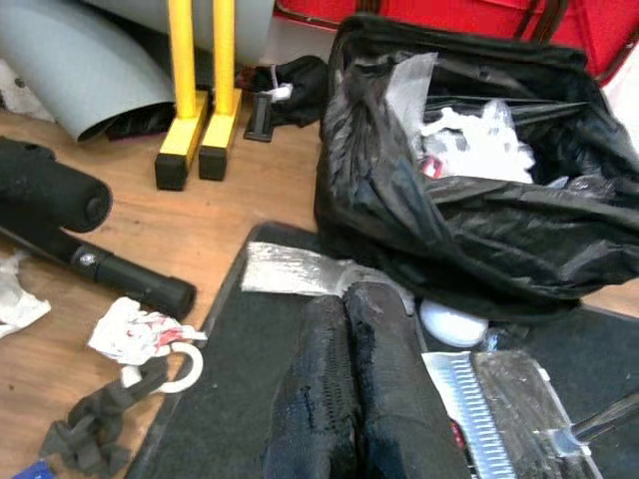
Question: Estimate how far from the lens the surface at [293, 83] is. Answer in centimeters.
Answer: 102.9 centimeters

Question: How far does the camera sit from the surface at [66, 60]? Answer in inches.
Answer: 28.5 inches

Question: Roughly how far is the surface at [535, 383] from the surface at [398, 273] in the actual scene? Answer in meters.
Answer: 0.215 meters

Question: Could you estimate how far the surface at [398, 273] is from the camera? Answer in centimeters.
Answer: 56.4 centimeters

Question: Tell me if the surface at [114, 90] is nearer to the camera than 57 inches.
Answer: yep

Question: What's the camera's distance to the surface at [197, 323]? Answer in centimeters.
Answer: 56.4 centimeters

